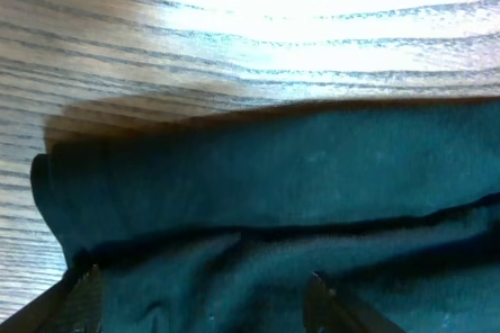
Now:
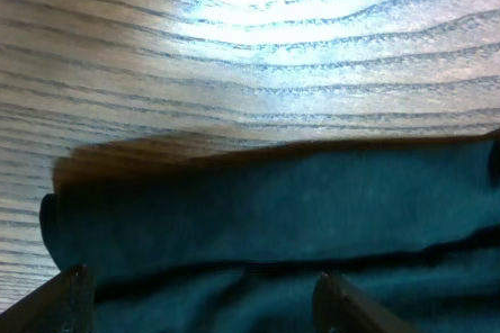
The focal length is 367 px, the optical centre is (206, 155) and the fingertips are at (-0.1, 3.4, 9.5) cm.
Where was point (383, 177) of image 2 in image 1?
[393, 138]
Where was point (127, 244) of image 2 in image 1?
[122, 207]
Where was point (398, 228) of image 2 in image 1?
[405, 192]
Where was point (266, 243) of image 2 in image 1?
[267, 207]
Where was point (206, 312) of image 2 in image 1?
[203, 278]
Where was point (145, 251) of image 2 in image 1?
[141, 215]
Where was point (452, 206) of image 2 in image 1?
[464, 169]
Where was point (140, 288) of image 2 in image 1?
[134, 254]
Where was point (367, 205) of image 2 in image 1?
[375, 168]
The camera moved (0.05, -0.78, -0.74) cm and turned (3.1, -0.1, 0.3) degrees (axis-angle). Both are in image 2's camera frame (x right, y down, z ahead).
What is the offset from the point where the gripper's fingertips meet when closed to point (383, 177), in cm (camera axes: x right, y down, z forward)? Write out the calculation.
In image 1: (393, 138)
Lens distortion: small
Without the rotation = (393, 138) rotated by (-3.1, 0.1, -0.3) degrees = (394, 157)
Parallax in y = 157 - 177 = -20 px
Pixels from centre = 157 - 155 = 2 px
Depth = (focal length * move down - pixels from centre * move ahead) / parallax = (367 * (-0.78) - 2 * (-0.74)) / (-20) = (-286.26 - (-1.48)) / (-20) = -284.78 / (-20) = 14.2 cm
Right of the camera = (x - centre x) * depth / focal length = (383 - 206) * 14.2 / 367 = 6.8 cm
Down from the camera = (y - centre y) * depth / focal length = (177 - 155) * 14.2 / 367 = 0.9 cm
Offset = (right, down, depth) - fingertips = (6.8, 0.9, 14.2) - (-0.1, 3.4, 9.5) = (6.9, -2.5, 4.7) cm
Between the fingers? no
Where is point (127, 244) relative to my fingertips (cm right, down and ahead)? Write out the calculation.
In image 1: (122, 207)
Lens distortion: small
Without the rotation = (122, 207) rotated by (-3.1, 0.1, -0.3) degrees = (122, 228)
Parallax in y = 228 - 244 = -16 px
Pixels from centre = 228 - 155 = 73 px
Depth = (focal length * move down - pixels from centre * move ahead) / parallax = (367 * (-0.78) - 73 * (-0.74)) / (-16) = (-286.26 - (-54.02)) / (-16) = -232.24 / (-16) = 14.5 cm
Right of the camera = (x - centre x) * depth / focal length = (127 - 206) * 14.5 / 367 = -3.1 cm
Down from the camera = (y - centre y) * depth / focal length = (244 - 155) * 14.5 / 367 = 3.5 cm
Offset = (right, down, depth) - fingertips = (-3.1, 3.5, 14.5) - (-0.1, 3.4, 9.5) = (-3.0, 0.1, 5.0) cm
Between the fingers? no
